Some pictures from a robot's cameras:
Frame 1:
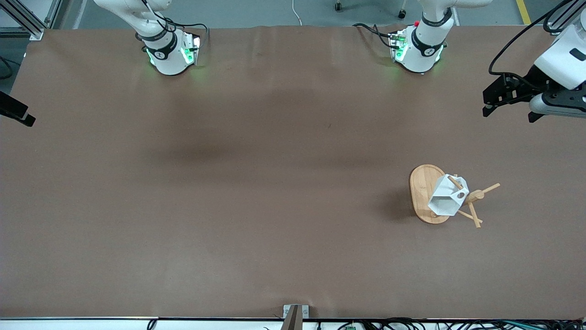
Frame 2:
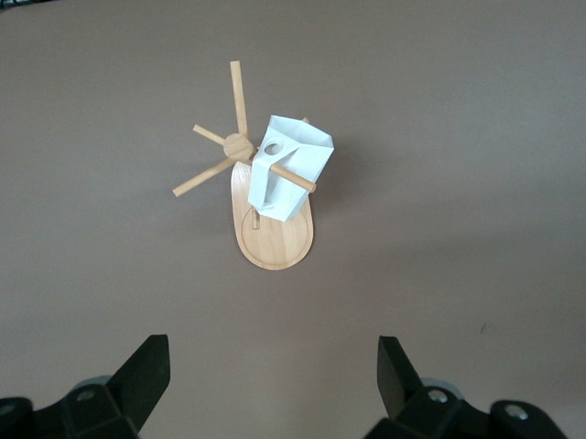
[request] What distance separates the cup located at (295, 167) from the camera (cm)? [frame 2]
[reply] about 38.2 centimeters
